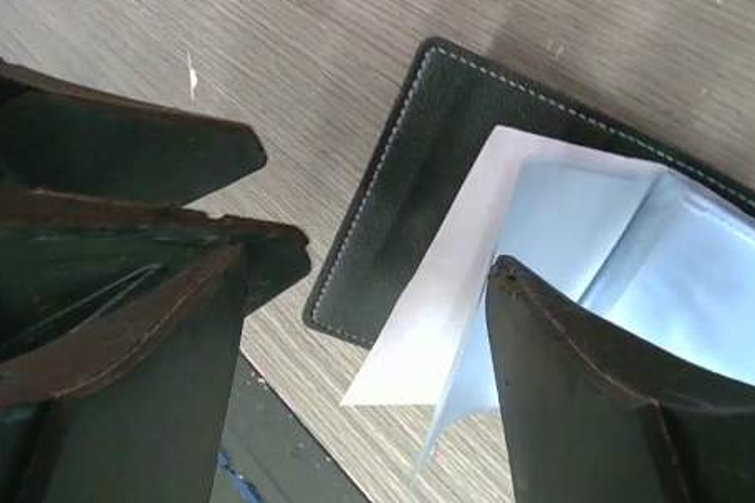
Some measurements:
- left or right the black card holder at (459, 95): Right.
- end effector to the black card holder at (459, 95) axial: 5.6 cm.
